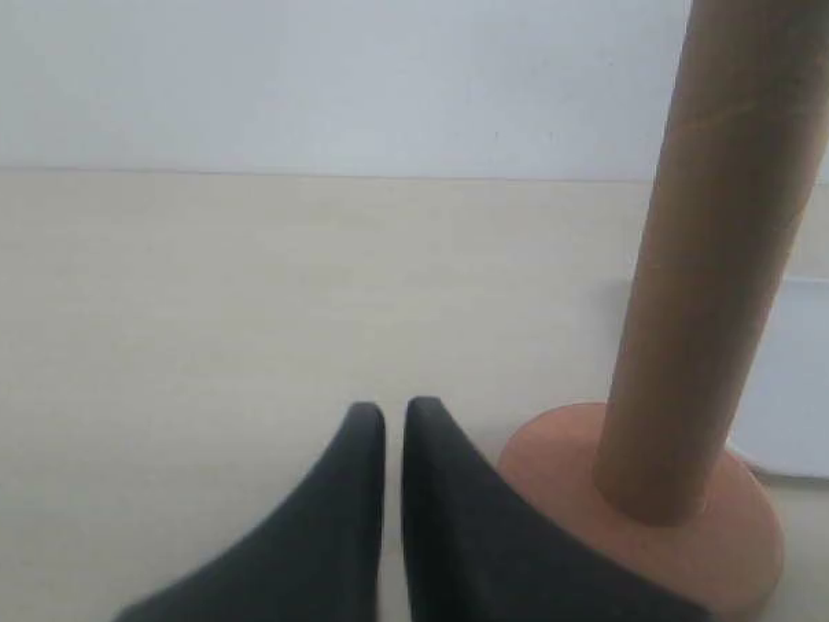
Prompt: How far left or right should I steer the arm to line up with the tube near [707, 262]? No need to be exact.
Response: Right: 11 cm

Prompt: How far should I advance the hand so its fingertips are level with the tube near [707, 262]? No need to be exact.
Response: Approx. 12 cm

